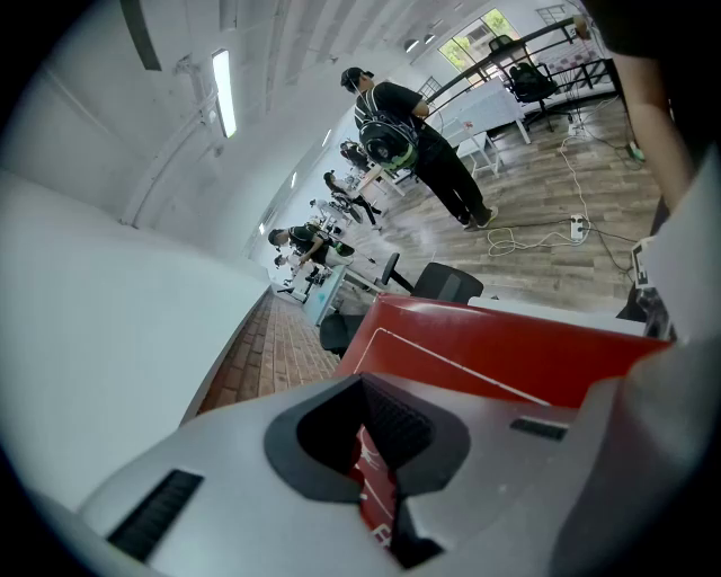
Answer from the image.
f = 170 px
(1) So how far away from us is the surface at (354, 277) in this picture? Spell it out.
Solution: Two hundred twenty-five centimetres.
(2) Please compare the surface at (497, 206) and the surface at (313, 352) and say which is nearer to the camera.
Solution: The surface at (313, 352).
(3) Distance, the surface at (233, 171) to the surface at (375, 348)? Spell it out.
Solution: Three hundred seventy-seven centimetres.
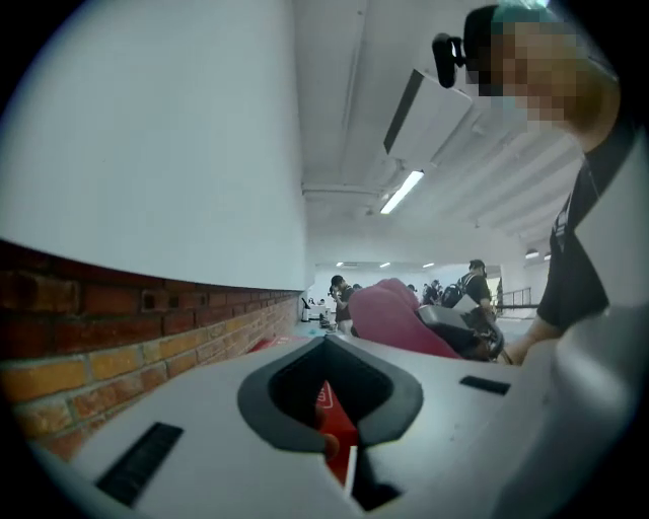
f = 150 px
(4) So how far away from us is the surface at (281, 141) in this picture? Spell it out.
Solution: Seventy-five centimetres.
(5) Please compare the surface at (202, 320) and the surface at (297, 121) and say which is nearer to the camera.
Solution: The surface at (202, 320).
(6) Distance, the surface at (297, 121) to the surface at (313, 141)? Spell it out.
Solution: Forty-four centimetres.
